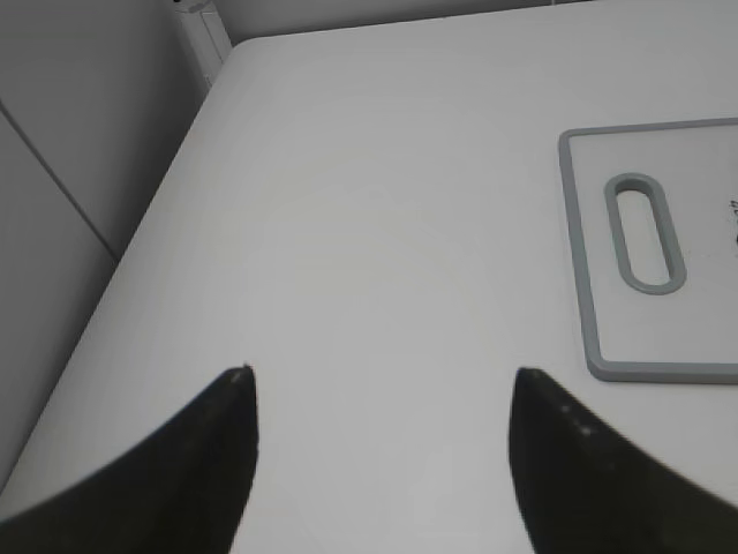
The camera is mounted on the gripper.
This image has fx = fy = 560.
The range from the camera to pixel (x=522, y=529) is 297 mm.
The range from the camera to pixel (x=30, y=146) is 426 mm.
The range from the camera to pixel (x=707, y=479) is 296 mm.
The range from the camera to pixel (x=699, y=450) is 305 mm.
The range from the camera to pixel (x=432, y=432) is 338 mm.
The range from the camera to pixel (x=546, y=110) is 502 mm.
